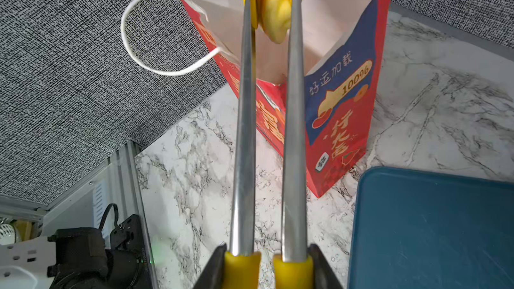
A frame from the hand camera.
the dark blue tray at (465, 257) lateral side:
right
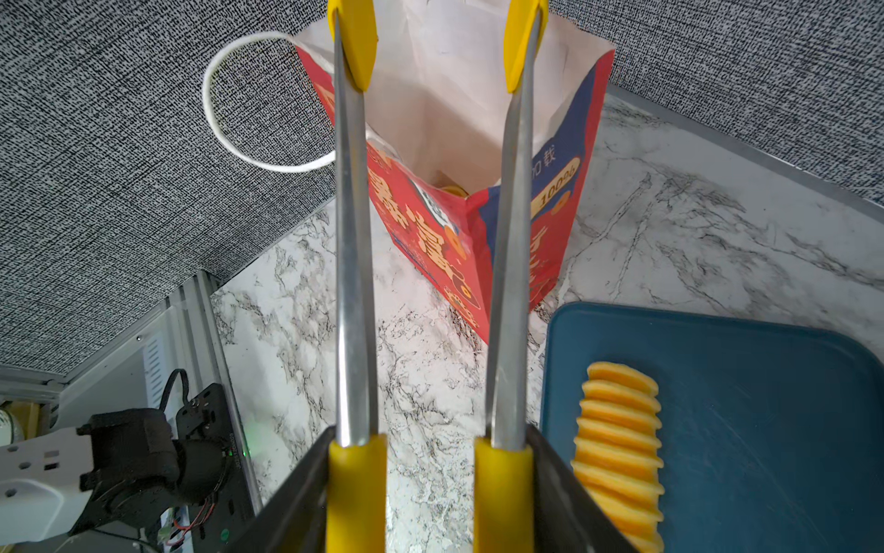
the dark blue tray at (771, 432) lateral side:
right
